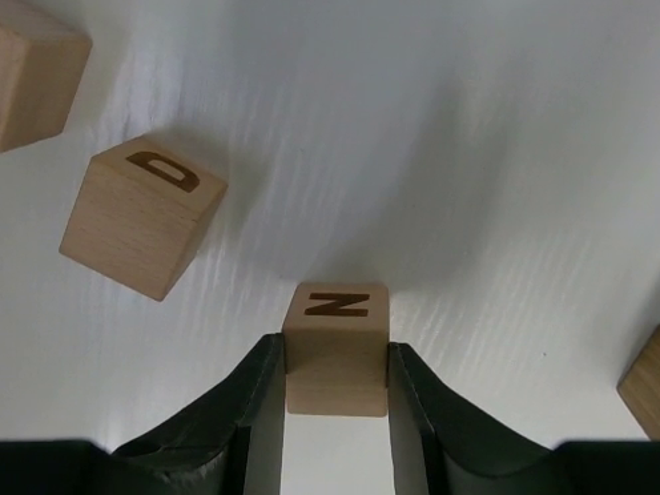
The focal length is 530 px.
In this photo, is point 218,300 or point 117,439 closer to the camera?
point 218,300

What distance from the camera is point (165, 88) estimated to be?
149mm

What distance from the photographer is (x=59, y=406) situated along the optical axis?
192 mm

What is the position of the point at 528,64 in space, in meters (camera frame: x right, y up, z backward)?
(0.053, 0.049, -0.141)

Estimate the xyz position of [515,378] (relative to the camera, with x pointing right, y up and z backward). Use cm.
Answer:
(6.4, -4.5, -17.7)

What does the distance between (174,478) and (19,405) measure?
18.4 cm

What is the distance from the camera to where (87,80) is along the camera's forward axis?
5.87 inches

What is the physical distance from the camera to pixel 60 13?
143mm

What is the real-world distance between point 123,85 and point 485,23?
0.326 ft

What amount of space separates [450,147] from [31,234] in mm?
132

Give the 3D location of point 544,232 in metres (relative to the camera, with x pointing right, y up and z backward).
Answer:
(0.065, 0.005, -0.157)

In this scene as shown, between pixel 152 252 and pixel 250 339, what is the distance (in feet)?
0.178

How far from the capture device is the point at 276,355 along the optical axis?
0.127m

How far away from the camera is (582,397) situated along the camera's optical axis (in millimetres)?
179

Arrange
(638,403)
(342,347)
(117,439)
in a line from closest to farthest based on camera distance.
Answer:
1. (342,347)
2. (638,403)
3. (117,439)

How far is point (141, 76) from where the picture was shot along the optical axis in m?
0.148

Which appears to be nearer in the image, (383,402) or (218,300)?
(383,402)

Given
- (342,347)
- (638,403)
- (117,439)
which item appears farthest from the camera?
(117,439)

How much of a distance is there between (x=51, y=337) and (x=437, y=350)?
5.24 inches

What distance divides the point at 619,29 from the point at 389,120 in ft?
0.209

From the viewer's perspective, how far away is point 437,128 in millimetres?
148

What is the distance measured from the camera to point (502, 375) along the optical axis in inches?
6.97

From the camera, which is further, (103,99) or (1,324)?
(1,324)
